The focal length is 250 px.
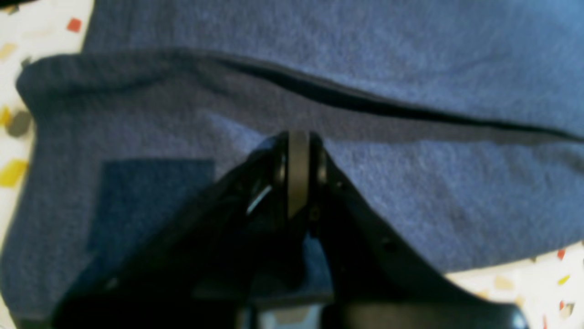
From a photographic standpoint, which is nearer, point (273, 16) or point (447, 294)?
point (447, 294)

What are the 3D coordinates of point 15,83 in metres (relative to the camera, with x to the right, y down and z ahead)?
(-0.122, -0.036, 0.105)

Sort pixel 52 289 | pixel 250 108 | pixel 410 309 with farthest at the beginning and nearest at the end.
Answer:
pixel 250 108, pixel 52 289, pixel 410 309

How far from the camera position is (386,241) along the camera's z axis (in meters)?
0.065

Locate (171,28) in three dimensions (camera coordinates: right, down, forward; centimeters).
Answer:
(-6.5, -7.2, 12.7)

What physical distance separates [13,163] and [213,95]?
8.8cm

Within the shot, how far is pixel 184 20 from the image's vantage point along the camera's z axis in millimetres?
129

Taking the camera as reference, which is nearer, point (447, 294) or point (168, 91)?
point (447, 294)

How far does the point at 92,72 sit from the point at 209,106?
5.1 cm

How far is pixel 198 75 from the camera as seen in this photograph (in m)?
0.120

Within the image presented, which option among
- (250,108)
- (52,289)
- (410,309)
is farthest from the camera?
(250,108)

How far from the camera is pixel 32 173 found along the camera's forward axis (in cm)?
10.0

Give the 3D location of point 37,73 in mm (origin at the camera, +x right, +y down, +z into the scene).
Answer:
(-113, -41, 105)

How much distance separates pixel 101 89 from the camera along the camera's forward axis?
110 millimetres

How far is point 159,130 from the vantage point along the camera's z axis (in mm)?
114

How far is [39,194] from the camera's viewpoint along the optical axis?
0.097 meters

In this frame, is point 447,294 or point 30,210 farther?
point 30,210

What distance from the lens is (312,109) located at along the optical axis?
0.131m

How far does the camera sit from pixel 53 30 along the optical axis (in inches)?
4.63

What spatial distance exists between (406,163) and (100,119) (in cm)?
15.1

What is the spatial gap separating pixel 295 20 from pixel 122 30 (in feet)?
0.297

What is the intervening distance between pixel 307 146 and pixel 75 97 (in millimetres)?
105
